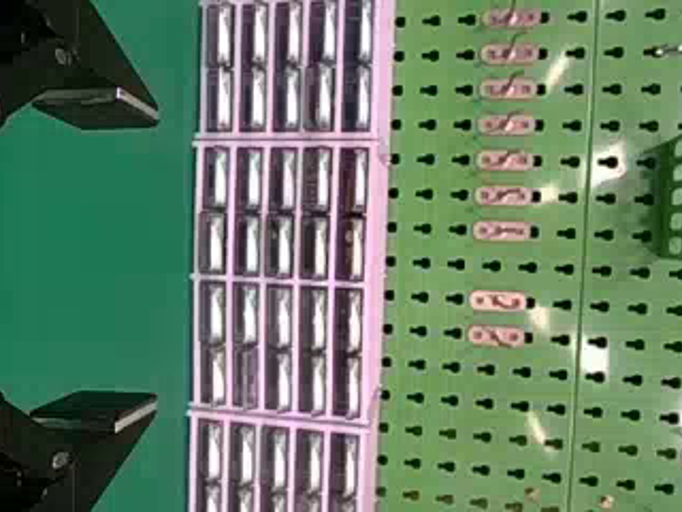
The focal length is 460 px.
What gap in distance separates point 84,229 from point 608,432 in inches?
26.94

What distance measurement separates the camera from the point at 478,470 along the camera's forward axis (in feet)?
2.161

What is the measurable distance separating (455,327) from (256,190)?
335 mm

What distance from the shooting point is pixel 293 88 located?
0.538 metres

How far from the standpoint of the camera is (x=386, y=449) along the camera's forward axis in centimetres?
67.9

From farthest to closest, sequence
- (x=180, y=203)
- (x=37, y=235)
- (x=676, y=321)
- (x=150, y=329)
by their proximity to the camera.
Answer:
1. (x=676, y=321)
2. (x=180, y=203)
3. (x=150, y=329)
4. (x=37, y=235)

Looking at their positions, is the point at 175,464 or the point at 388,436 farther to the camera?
the point at 388,436

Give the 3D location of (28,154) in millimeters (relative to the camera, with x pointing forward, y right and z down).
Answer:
(360, -237, -77)

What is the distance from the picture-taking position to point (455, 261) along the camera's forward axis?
2.214 ft

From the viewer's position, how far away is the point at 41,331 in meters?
0.380

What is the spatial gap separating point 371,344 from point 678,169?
1.480 feet

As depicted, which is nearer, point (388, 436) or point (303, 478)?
point (303, 478)

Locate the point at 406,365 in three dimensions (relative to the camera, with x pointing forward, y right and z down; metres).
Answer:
(0.672, 0.096, 0.162)

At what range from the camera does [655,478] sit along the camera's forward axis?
601mm

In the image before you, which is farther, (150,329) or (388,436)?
(388,436)

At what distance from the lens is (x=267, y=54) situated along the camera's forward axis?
0.548 meters

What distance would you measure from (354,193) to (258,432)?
30.5 centimetres

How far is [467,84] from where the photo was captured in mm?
645

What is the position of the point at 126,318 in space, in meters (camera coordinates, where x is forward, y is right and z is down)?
(0.473, -0.215, 0.064)

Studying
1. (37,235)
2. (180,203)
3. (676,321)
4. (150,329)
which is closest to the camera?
(37,235)

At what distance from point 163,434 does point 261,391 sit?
0.386ft

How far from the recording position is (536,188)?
0.628 m

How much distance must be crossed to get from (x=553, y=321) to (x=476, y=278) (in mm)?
121
